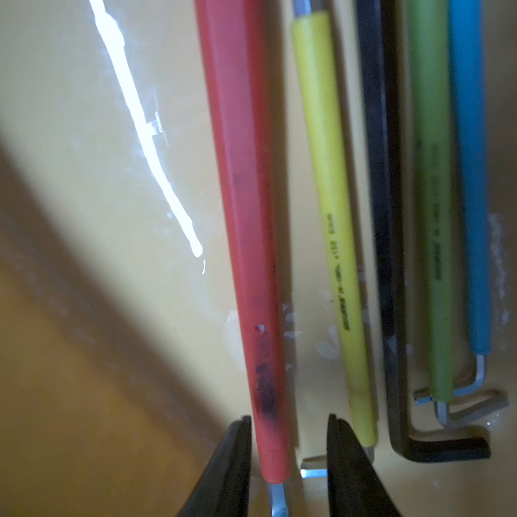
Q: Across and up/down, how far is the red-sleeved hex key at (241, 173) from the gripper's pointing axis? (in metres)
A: 0.011 to the left / 0.075 up
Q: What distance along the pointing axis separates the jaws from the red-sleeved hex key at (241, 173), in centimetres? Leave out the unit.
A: 0.6
